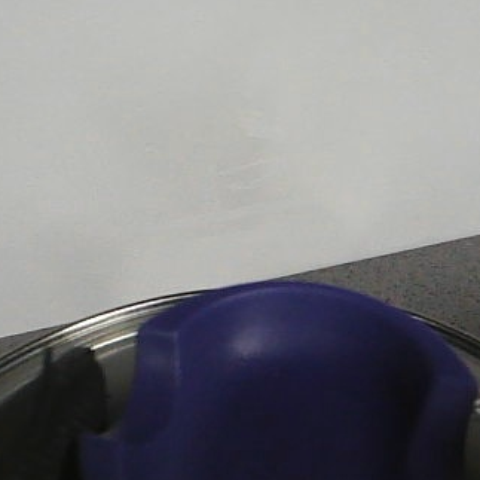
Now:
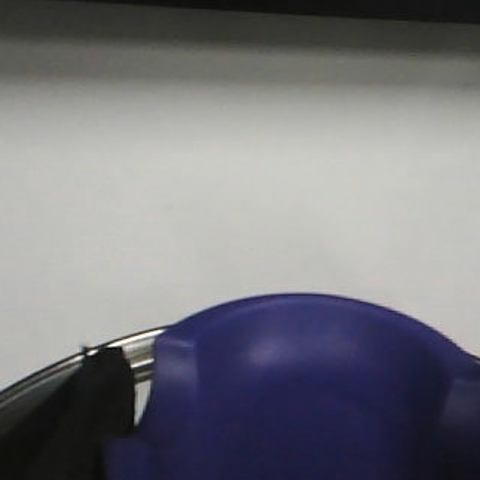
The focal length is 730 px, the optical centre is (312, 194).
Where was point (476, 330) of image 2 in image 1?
[330, 142]
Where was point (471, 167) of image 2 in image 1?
out of view
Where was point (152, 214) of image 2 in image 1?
out of view
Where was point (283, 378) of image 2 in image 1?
moved
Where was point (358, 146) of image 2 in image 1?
out of view
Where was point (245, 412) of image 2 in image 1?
moved
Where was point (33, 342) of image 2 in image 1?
out of view
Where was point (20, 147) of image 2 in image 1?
out of view
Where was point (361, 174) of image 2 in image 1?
out of view
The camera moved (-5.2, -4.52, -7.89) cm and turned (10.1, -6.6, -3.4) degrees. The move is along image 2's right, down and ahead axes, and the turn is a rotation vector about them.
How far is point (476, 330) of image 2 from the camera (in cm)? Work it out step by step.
Same point in image 1: (330, 142)
Lens distortion: small
With the camera's turn undone = (330, 142) rotated by (-10.1, 6.6, 3.4) degrees = (414, 275)
Parallax in x = 414 - 476 = -62 px
Pixels from centre = 414 - 312 = 102 px
Depth = (focal length * move right - pixels from centre * move ahead) / parallax = (730 * (-5.2) - 102 * (-7.89)) / (-62) = (-3796 - (-804.78)) / (-62) = -2991.22 / (-62) = 48.2 cm
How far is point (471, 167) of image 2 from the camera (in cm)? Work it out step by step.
Same point in image 1: out of view, so can't triangulate
Depth by eye ≈ 44.7 cm
